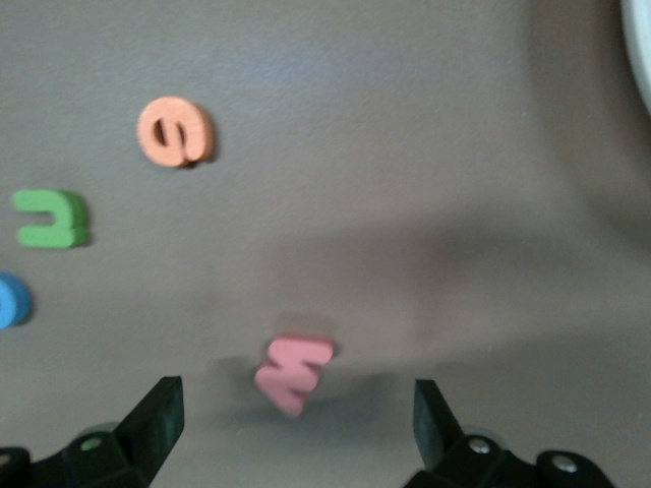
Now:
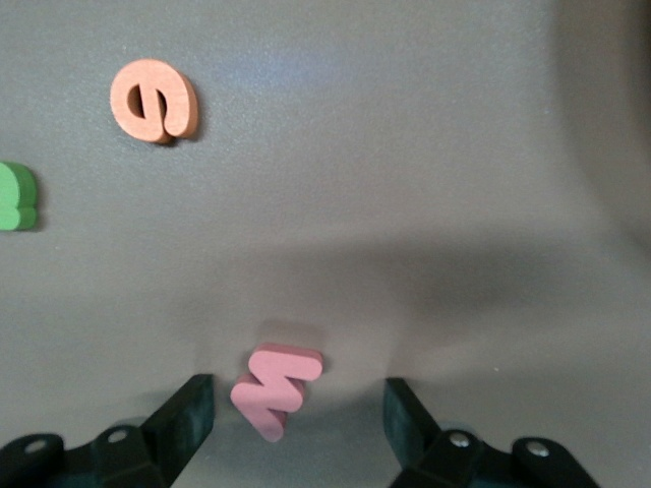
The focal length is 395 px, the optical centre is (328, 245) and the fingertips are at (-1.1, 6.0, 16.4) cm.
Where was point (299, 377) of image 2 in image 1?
[312, 362]
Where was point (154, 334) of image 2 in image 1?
[188, 328]
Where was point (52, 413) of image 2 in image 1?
[106, 395]
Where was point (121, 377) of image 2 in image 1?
[163, 365]
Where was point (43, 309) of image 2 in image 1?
[96, 310]
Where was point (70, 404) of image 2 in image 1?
[122, 387]
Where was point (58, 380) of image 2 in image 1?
[111, 368]
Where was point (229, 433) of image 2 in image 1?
[256, 410]
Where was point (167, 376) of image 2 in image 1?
[200, 364]
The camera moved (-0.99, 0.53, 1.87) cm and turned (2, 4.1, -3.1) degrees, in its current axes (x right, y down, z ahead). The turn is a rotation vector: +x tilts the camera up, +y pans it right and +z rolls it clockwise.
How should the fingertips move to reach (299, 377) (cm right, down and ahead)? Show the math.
Match in image 1: (312, 362)
Lens distortion: small
Corrected for the turn = (312, 362) rotated by (-2, -4.1, 3.1) degrees = (276, 376)
Shift in x = 276 − 299 = -23 px
Pixels from centre = 276 − 328 = -52 px
Depth = (focal length × move right − pixels from centre × move ahead) ÷ shift = (395 × (-0.99) − (-52) × 1.87) ÷ (-23) = (-391.05 − (-97.24)) ÷ (-23) = -293.81 ÷ (-23) = 12.8 cm
Right of the camera = (x − centre x) × depth ÷ focal length = (299 − 328) × 12.8 ÷ 395 = -0.9 cm
Down from the camera = (y − centre y) × depth ÷ focal length = (377 − 245) × 12.8 ÷ 395 = 4.3 cm
Offset = (right, down, depth) − fingertips = (-0.9, 4.3, 12.8) − (-1.1, 6.0, 16.4) = (0.2, -1.7, -3.6) cm
Would the fingertips close on that exact spot? no
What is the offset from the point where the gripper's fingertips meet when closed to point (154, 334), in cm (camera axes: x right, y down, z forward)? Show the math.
Match in image 1: (188, 328)
Lens distortion: small
Corrected for the turn = (188, 328) rotated by (-2, -4.1, 3.1) degrees = (149, 336)
Shift in x = 149 − 154 = -5 px, too small to triangulate
Depth ≈ 14.4 cm
Right of the camera = (x − centre x) × depth ÷ focal length = (154 − 328) × 14.4 ÷ 395 = -6.3 cm
Down from the camera = (y − centre y) × depth ÷ focal length = (334 − 245) × 14.4 ÷ 395 = 3.2 cm
Offset = (right, down, depth) − fingertips = (-6.3, 3.2, 14.4) − (-1.1, 6.0, 16.4) = (-5.2, -2.8, -2.0) cm
Would the fingertips close on that exact spot? no
